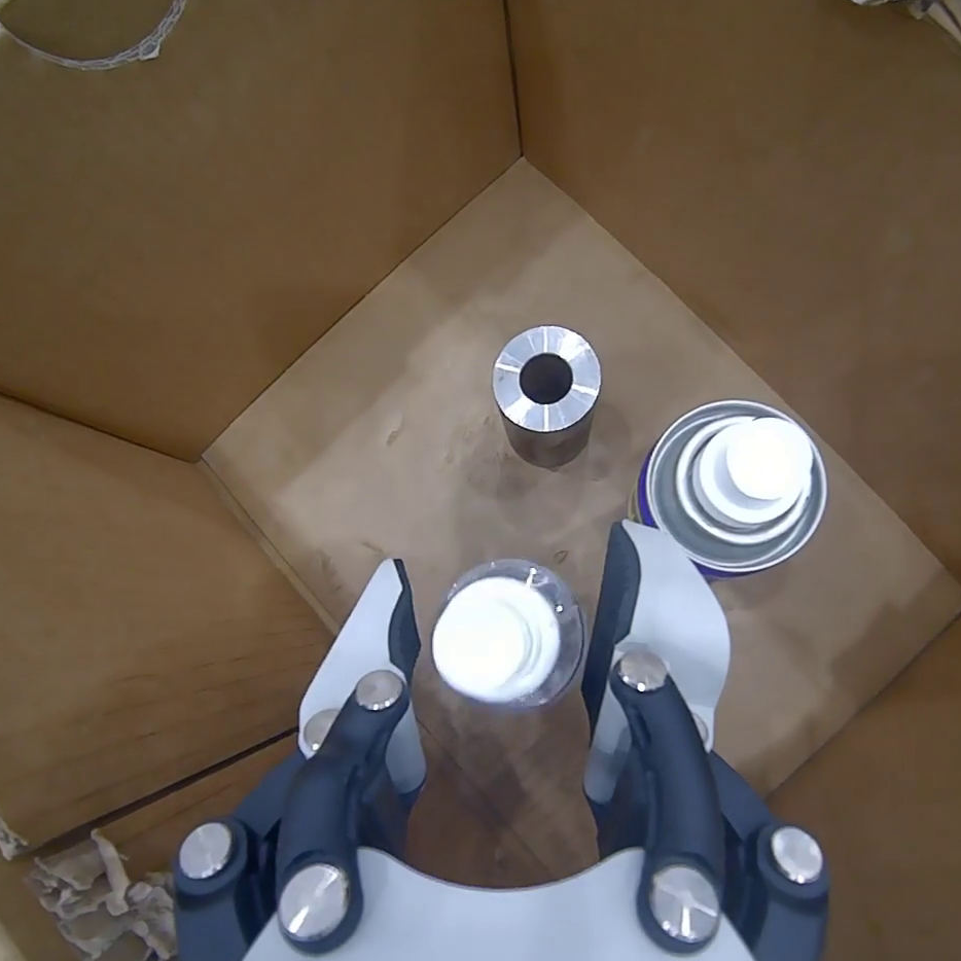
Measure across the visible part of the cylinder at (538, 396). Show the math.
Actual span ≈ 3.5 cm
Endpoints: (494, 396), (598, 396)
Span in the image = 598 - 494 = 104 px
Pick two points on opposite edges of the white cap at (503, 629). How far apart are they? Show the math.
Actual span ≈ 2.6 cm
Endpoints: (466, 695), (528, 586)
Span in the image = √((528 - 466)² + (695 - 586)²) = 125 px
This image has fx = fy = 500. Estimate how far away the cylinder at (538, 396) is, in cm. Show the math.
Distance from the camera = focal length · actual span / span in the image = 500 · 3.5 / 104 = 16.8 cm
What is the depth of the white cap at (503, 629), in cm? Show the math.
Distance from the camera = focal length · actual span / span in the image = 500 · 2.6 / 125 = 10.4 cm
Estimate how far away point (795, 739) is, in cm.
20.9
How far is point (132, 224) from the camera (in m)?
0.142
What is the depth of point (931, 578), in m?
0.201
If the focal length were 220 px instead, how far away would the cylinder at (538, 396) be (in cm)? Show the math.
Distance from the camera = focal length · actual span / span in the image = 220 · 3.5 / 104 = 7.4 cm
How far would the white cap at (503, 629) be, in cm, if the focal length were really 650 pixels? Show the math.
Distance from the camera = focal length · actual span / span in the image = 650 · 2.6 / 125 = 13.5 cm
